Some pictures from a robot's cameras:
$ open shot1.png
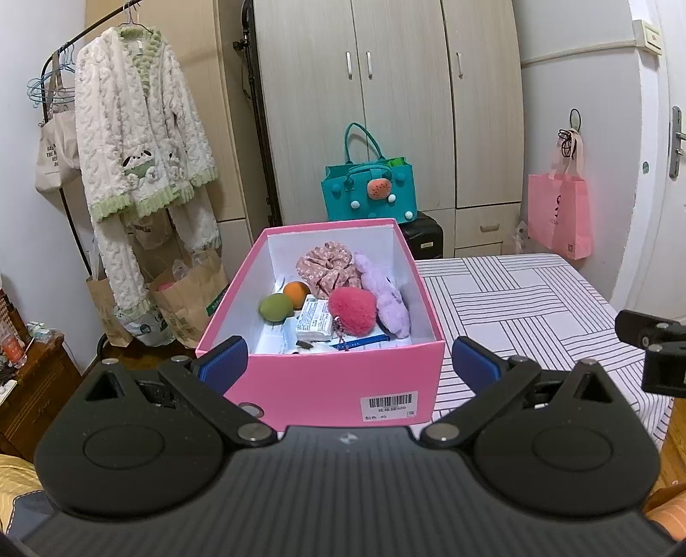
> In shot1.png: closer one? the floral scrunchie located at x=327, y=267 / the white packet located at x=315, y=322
white packet
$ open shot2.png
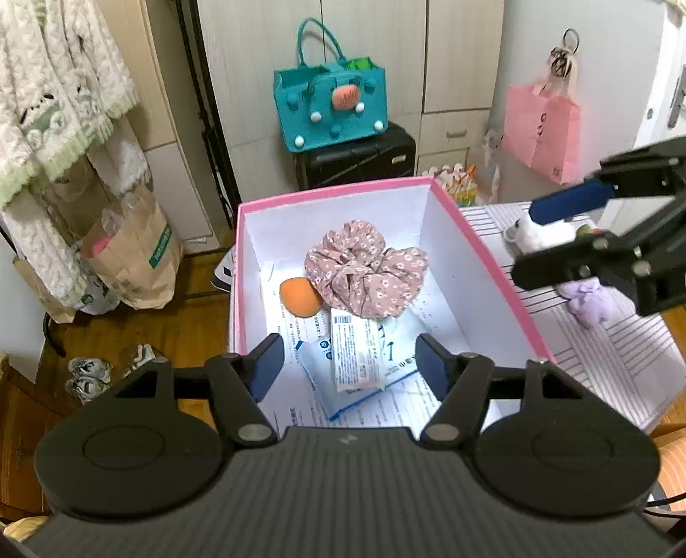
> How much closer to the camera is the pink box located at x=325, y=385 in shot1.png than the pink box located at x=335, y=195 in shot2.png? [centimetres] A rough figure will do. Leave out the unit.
7
